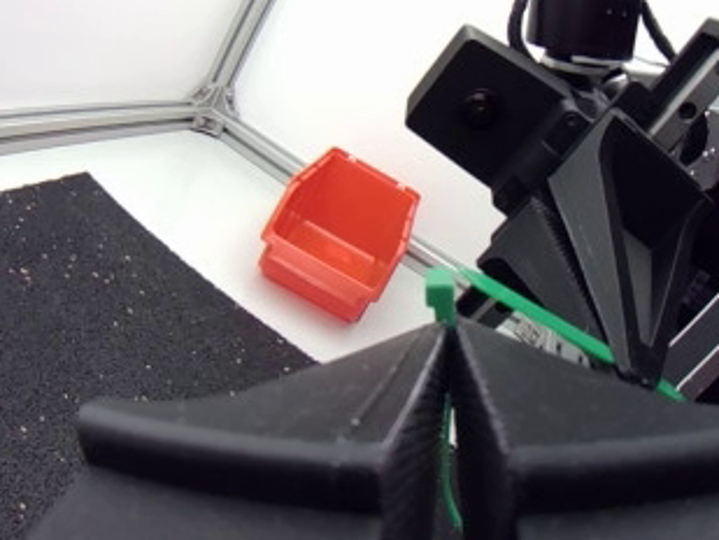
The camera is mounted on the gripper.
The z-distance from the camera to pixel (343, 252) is 75.3 cm.
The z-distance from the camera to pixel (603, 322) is 11.3 cm.
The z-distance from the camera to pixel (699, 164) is 23.4 cm.
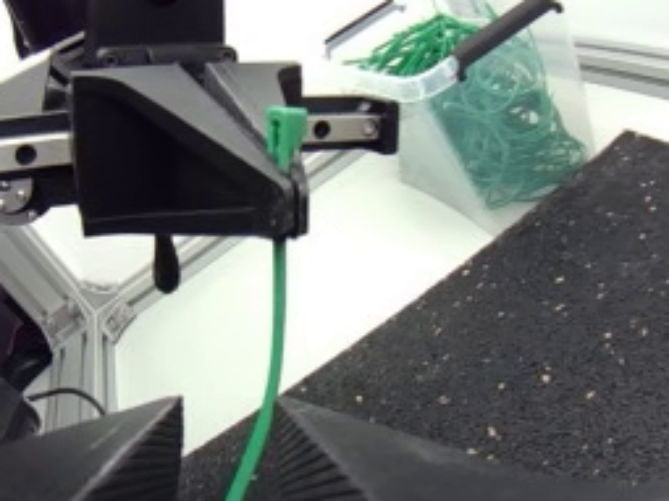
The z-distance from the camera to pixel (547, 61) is 47.6 cm.
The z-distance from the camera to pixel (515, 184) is 51.1 cm.
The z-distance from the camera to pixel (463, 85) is 45.3 cm.
